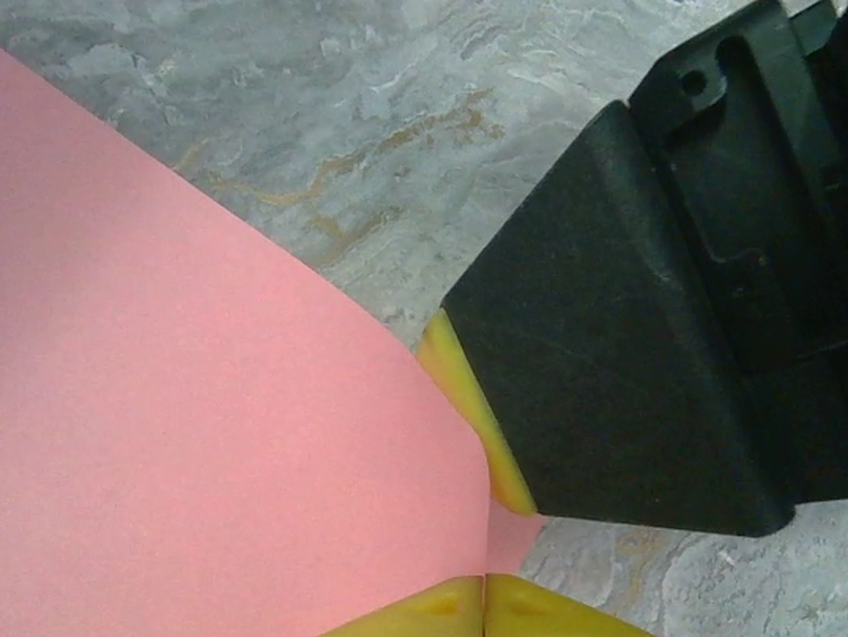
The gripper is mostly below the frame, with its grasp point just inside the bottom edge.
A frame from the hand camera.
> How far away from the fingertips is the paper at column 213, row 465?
roughly 6.6 centimetres
